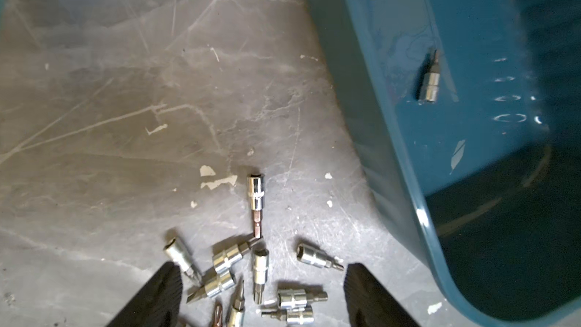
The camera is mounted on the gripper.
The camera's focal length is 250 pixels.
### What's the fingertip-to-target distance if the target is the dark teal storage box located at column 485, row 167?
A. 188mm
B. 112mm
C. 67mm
A

